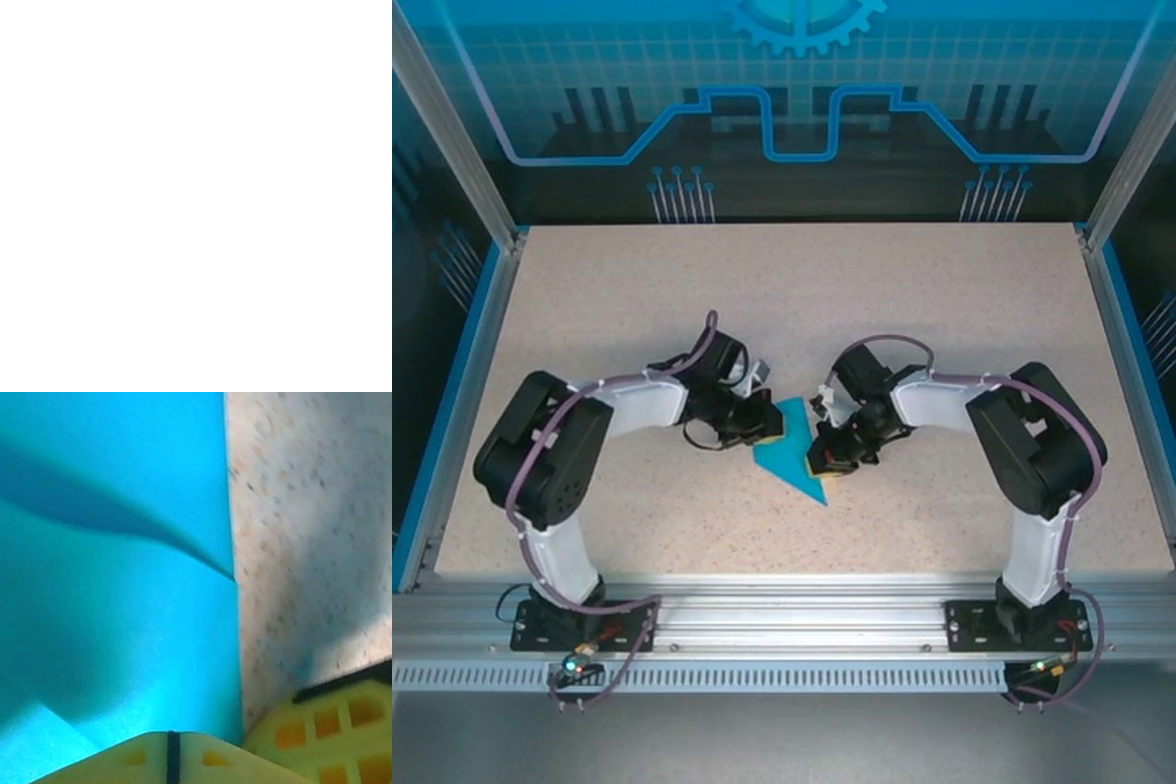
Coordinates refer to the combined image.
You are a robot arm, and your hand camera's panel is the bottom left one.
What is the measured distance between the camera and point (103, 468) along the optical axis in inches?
3.61

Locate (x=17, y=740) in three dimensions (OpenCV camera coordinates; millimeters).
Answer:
(-35, 30, 97)

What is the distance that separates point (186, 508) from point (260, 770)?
0.058m

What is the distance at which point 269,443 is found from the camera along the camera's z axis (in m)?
0.126

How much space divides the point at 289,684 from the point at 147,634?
0.266 ft

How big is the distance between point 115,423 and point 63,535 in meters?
0.023

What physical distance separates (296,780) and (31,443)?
0.217 feet

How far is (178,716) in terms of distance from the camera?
0.416 ft

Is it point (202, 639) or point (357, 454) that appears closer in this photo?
point (202, 639)

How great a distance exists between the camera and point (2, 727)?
3.68 inches

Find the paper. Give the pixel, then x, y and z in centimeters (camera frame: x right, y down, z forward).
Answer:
(13, 551), at (-3.1, -0.6, 8.3)

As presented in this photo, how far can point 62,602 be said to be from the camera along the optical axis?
9.3 centimetres

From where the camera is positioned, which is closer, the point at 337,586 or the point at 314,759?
the point at 314,759

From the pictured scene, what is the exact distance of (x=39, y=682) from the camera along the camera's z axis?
0.095 meters

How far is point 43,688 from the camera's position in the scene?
9.6cm

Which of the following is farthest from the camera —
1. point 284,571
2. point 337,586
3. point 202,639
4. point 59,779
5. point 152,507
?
point 337,586

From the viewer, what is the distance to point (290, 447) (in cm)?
13.3

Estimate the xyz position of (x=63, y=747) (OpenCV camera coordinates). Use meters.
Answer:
(-0.028, 0.034, 0.106)
